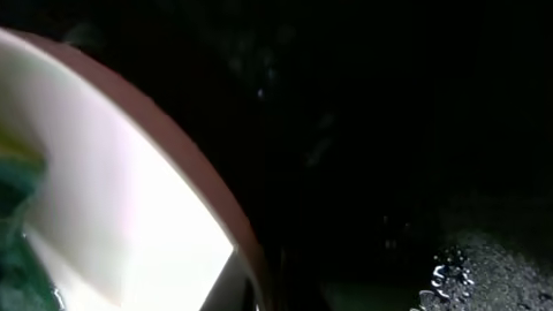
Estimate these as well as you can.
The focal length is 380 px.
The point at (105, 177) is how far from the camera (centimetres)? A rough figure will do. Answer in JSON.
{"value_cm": 11}
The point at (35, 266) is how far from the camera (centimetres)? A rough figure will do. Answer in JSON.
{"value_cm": 15}
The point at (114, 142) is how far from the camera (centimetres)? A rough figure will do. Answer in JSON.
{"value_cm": 11}
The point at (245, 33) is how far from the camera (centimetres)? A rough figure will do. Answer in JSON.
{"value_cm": 8}
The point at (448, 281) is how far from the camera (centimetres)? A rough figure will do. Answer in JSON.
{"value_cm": 9}
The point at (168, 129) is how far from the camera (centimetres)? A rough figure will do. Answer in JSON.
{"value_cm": 10}
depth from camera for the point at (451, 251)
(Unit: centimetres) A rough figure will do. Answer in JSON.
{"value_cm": 8}
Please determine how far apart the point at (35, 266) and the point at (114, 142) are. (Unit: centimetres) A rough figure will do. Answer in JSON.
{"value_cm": 8}
